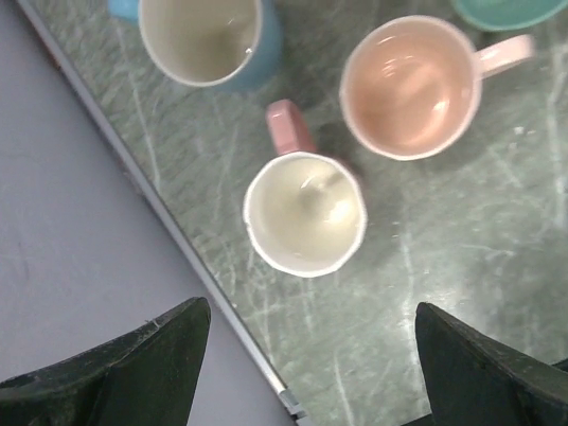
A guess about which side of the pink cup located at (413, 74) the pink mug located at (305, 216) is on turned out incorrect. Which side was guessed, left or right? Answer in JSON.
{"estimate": "right"}
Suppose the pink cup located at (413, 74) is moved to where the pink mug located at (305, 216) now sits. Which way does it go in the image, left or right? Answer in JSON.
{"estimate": "left"}
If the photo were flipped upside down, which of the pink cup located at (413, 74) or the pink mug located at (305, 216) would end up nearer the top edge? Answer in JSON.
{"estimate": "the pink mug"}
